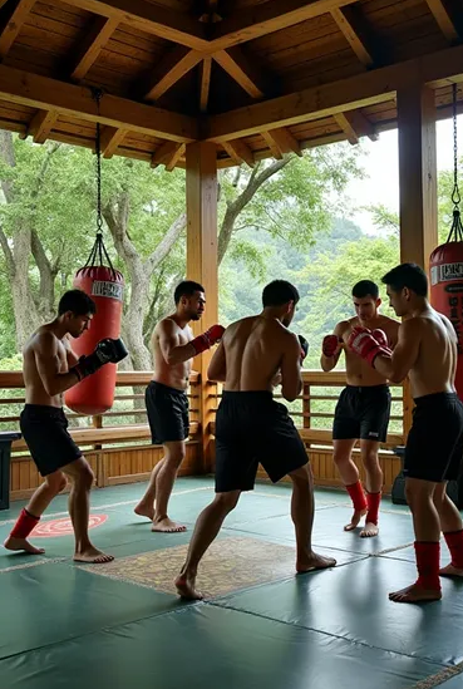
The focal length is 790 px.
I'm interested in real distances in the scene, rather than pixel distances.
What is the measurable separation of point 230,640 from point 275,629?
237 mm

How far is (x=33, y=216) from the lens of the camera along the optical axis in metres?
13.7

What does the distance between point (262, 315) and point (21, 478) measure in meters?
3.72

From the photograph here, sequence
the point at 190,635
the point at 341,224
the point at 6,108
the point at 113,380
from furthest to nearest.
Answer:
the point at 341,224
the point at 6,108
the point at 113,380
the point at 190,635

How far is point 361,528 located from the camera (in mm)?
5522

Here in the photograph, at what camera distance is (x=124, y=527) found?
566cm

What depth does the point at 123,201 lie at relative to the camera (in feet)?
46.9

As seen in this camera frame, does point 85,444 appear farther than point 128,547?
Yes

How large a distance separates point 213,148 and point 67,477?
447 centimetres

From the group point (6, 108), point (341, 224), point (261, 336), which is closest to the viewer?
point (261, 336)

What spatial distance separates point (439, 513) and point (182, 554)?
5.23 ft

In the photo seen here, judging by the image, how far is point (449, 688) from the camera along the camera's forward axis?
2751 millimetres

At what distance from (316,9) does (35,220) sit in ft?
28.7

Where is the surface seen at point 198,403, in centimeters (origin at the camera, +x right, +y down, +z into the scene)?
(-35, 62, 838)

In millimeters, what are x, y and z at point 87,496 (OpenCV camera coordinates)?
(-828, 870, 4549)

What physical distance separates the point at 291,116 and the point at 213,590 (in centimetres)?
478

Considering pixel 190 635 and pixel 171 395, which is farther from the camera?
pixel 171 395

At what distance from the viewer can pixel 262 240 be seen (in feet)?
77.7

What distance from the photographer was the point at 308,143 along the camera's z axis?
27.1 feet

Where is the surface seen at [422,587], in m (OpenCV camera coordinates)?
(0.91, 1.16, 3.82)

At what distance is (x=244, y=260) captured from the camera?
52.1ft

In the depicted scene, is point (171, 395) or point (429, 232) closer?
point (171, 395)

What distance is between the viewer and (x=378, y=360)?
3.94 m
